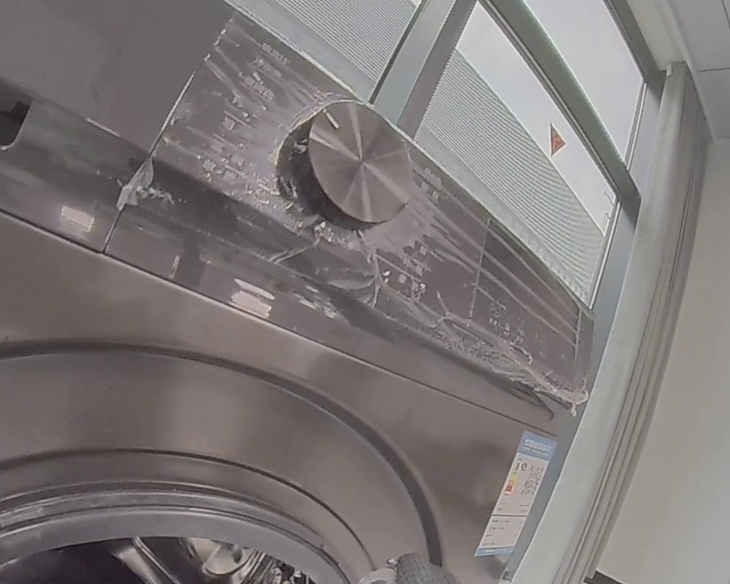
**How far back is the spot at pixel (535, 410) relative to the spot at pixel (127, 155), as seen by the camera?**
16.8 cm.

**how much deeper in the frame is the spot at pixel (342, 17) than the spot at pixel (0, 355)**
99.1 cm.

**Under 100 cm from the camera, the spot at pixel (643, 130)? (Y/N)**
N.

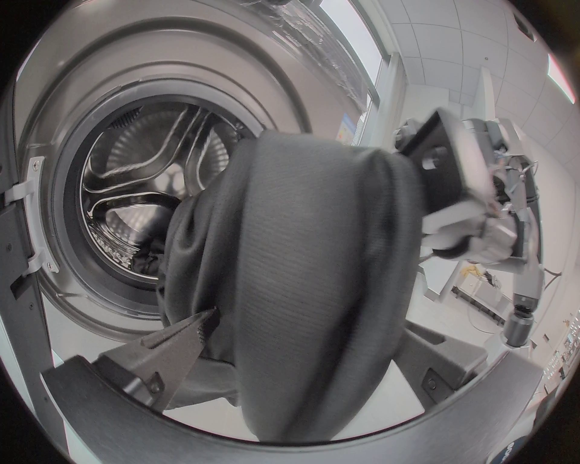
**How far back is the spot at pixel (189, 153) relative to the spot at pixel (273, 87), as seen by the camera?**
18.1 cm.

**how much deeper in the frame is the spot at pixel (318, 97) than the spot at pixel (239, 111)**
4.6 cm.

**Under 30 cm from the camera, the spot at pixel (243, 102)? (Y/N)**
Y.

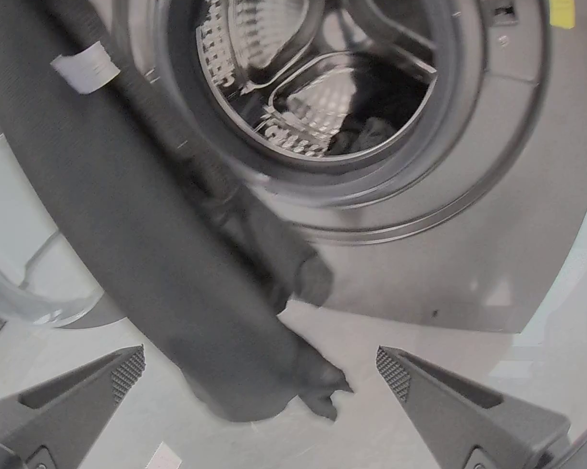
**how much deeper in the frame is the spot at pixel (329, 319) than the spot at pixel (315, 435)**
14.0 cm.

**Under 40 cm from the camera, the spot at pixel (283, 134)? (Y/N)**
N.

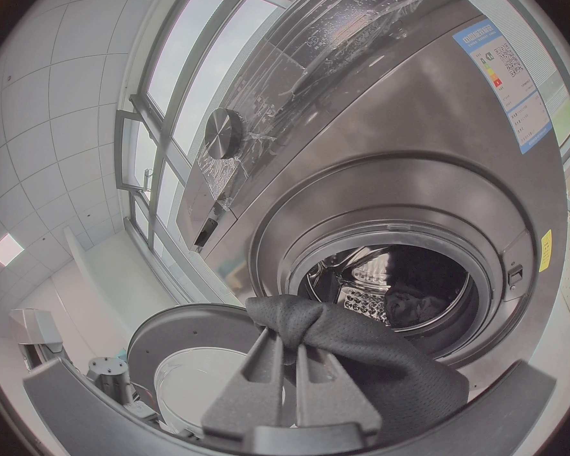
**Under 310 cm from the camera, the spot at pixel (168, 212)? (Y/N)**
Y.

